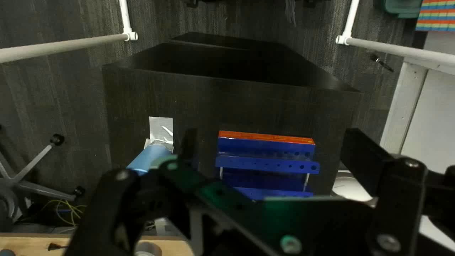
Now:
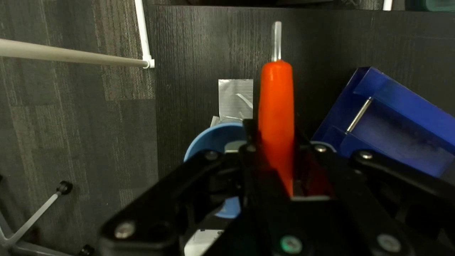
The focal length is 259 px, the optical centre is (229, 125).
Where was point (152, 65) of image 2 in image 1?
[132, 38]
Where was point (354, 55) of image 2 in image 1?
[239, 108]
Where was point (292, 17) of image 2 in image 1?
[198, 81]
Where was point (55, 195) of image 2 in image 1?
[50, 145]
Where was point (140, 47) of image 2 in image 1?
[121, 19]
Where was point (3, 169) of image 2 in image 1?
[2, 119]
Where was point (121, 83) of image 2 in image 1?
[104, 51]
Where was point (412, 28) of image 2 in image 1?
[278, 95]
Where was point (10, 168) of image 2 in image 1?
[8, 119]
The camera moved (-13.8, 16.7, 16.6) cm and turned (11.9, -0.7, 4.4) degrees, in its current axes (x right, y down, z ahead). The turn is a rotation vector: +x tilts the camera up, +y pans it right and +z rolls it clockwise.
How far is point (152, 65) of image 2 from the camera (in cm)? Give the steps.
Same point in image 1: (132, 38)
Lens distortion: small
Without the rotation = (132, 38) rotated by (-11.9, 0.7, -4.4) degrees = (136, 102)
Shift in y = 102 - 65 = 37 px
Pixels from centre = 102 - 125 = -23 px
Depth = (focal length * move down - pixels from centre * move ahead) / shift = (259 * 16.7 - (-23) * 16.6) / 37 = (4325.3 - (-381.8)) / 37 = 4707.1 / 37 = 127.2 cm
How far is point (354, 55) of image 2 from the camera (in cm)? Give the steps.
Same point in image 1: (239, 108)
Lens distortion: small
Without the rotation = (239, 108) rotated by (-11.9, 0.7, -4.4) degrees = (243, 161)
Shift in x = 243 - 354 = -111 px
Pixels from centre = 243 - 229 = 14 px
Depth = (focal length * move right - pixels from centre * move ahead) / shift = (259 * (-13.8) - 14 * 16.6) / (-111) = (-3574.2 - 232.4) / (-111) = -3806.6 / (-111) = 34.3 cm
